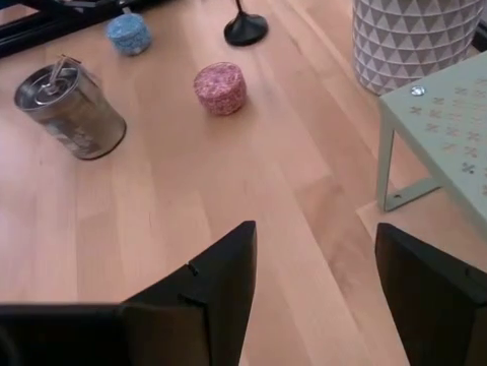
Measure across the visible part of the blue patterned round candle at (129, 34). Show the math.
Physical span ~ 5.6 cm
Edges: (112, 43), (146, 26)
Apparent span = sqrt((146 - 112)**2 + (43 - 26)**2) = 38 px
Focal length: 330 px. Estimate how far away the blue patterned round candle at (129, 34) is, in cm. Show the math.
Depth = focal length * physical span / apparent span = 330 * 5.6 / 38 = 48.6 cm
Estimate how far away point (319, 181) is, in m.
0.35
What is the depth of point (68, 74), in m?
0.36
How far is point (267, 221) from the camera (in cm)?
33.3
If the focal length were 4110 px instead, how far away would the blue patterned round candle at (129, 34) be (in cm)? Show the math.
Depth = focal length * physical span / apparent span = 4110 * 5.6 / 38 = 605.7 cm
